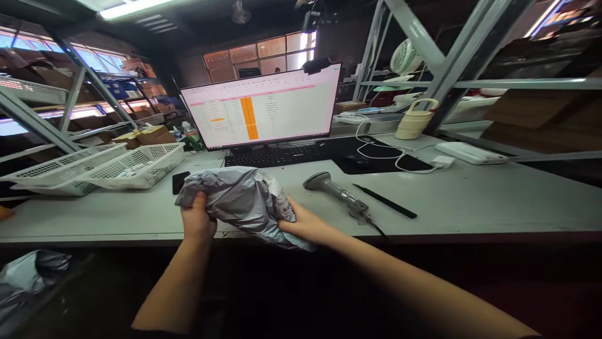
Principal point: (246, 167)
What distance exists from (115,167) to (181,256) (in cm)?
78.9

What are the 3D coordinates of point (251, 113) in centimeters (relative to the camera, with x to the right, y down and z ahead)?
(1.8, -28.2, 57.8)

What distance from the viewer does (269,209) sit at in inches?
11.64

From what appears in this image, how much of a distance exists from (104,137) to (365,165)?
1849 millimetres

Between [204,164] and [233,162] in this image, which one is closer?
[233,162]

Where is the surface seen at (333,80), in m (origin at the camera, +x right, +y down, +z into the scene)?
(0.293, -0.391, 0.498)

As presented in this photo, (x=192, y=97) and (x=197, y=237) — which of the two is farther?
(x=192, y=97)

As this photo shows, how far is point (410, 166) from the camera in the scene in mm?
491

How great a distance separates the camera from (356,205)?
335 mm

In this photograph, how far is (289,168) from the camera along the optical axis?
0.594 metres

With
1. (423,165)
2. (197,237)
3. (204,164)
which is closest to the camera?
(197,237)

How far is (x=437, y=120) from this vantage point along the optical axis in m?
0.662

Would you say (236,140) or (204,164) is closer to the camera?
(236,140)

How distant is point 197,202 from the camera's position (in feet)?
0.846

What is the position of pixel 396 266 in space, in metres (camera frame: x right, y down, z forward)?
(0.216, 0.187, 0.212)

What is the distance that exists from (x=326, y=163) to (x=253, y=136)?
328 mm

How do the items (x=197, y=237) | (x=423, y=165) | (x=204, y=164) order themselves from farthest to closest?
(x=204, y=164), (x=423, y=165), (x=197, y=237)

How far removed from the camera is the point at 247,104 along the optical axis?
0.551 m

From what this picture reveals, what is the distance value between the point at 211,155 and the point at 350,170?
2.152 feet

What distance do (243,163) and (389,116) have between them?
942 millimetres

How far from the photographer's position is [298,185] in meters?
0.493

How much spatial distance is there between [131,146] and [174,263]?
0.966 metres

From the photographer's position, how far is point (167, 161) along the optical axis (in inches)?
28.50
